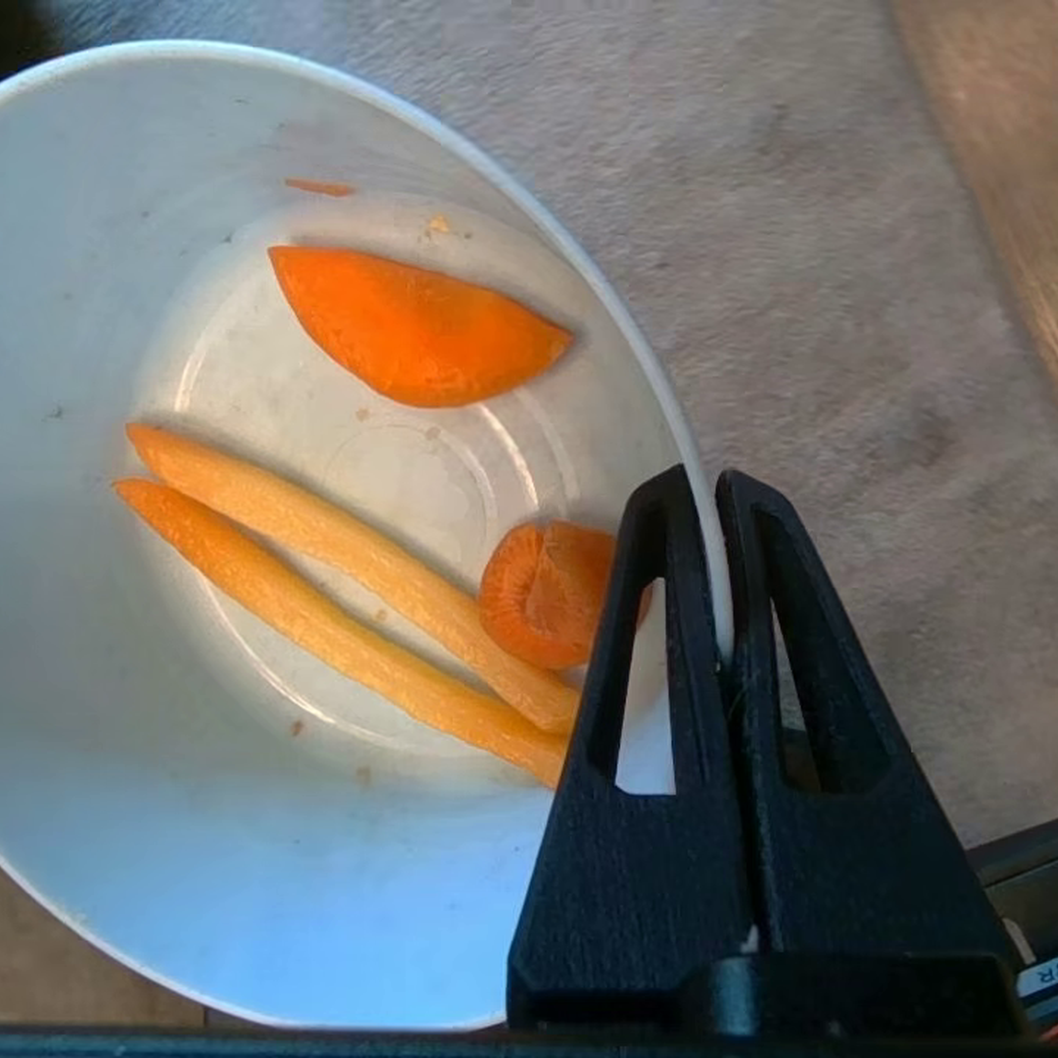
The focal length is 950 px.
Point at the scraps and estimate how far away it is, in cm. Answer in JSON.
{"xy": [410, 326], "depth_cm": 13.5}
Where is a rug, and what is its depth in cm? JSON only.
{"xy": [805, 193], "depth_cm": 70.0}
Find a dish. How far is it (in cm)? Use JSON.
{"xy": [27, 617], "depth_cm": 14.2}
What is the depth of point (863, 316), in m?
0.711
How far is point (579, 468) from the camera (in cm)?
14.4
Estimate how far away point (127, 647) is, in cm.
15.3
